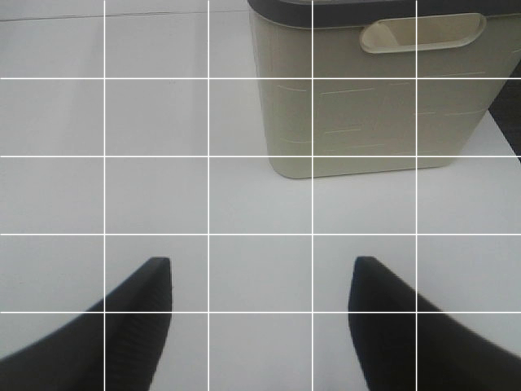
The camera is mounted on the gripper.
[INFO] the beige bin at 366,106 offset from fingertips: Right 102 mm, up 3 mm, forward 271 mm.
